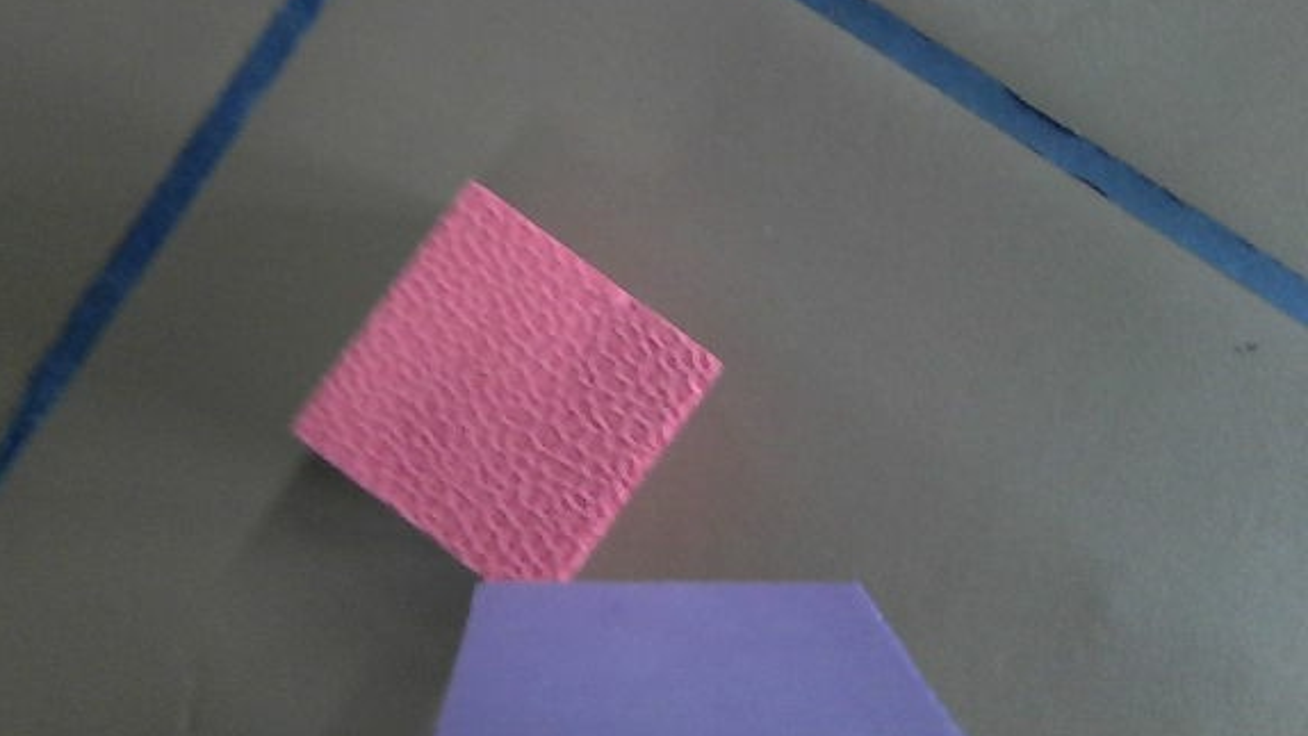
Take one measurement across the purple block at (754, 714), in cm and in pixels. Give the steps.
Physical size ≈ 6.1 cm
Endpoints: (440, 714), (949, 714)
Size in pixels = 949 − 440 = 509 px
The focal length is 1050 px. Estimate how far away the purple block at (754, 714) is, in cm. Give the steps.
Distance = focal length × physical size / size in pixels = 1050 × 6.1 / 509 = 12.6 cm
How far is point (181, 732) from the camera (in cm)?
26.2
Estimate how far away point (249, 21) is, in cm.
27.3
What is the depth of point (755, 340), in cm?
26.3
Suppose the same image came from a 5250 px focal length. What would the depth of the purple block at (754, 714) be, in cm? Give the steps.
Distance = focal length × physical size / size in pixels = 5250 × 6.1 / 509 = 62.9 cm
